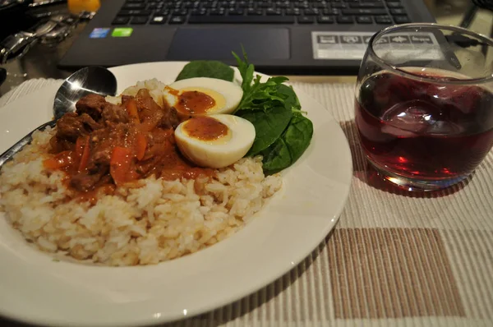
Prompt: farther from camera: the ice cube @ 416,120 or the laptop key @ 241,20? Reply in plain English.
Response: The laptop key, it's more distant.

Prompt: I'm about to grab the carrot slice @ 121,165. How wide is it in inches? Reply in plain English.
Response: That'd be about 0.5 inches.

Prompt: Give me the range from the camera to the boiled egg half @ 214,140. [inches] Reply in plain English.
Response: Looks like 12.5 inches.

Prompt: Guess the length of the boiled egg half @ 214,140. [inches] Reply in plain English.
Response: That's around 1.8 inches.

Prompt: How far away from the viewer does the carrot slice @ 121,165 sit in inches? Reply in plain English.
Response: Roughly 11.9 inches from the viewpoint.

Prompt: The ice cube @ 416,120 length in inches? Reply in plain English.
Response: 1.8 inches, roughly.

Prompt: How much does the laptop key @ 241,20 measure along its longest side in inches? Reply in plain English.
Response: Somewhere around 4.1 inches.

